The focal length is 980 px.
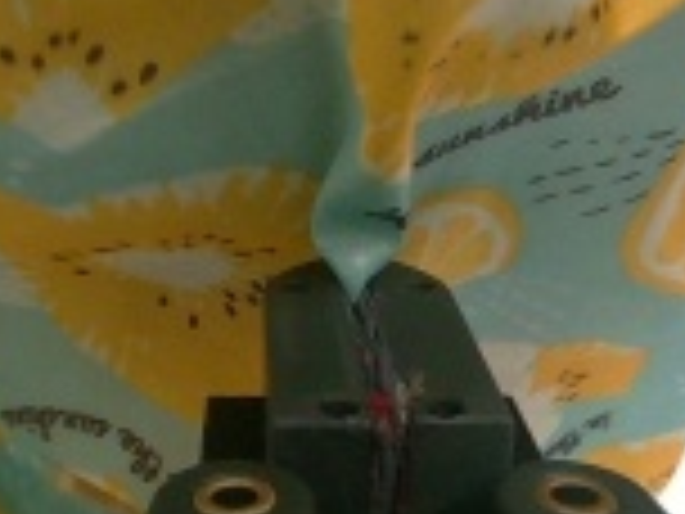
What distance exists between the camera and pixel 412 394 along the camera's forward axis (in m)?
0.08

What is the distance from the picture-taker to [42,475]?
15.6 cm

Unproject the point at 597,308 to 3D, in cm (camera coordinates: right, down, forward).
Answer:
(3.9, 0.8, 15.6)

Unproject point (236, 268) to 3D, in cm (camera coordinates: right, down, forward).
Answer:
(-1.2, 0.1, 11.3)

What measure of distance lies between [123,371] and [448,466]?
0.216 feet

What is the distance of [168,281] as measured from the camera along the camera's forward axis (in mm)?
122

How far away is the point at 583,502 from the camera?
2.92 inches

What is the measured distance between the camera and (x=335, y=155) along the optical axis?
0.10 meters

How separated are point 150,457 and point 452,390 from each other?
6.7cm

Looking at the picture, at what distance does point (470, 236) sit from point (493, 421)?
0.05 metres

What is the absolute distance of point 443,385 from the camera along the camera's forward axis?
83 millimetres

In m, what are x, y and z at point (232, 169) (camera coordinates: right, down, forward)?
(-0.012, -0.009, 0.104)

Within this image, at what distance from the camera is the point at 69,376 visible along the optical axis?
0.450 ft

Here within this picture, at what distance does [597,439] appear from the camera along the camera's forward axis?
0.593 feet

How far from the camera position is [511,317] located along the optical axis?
0.490 feet
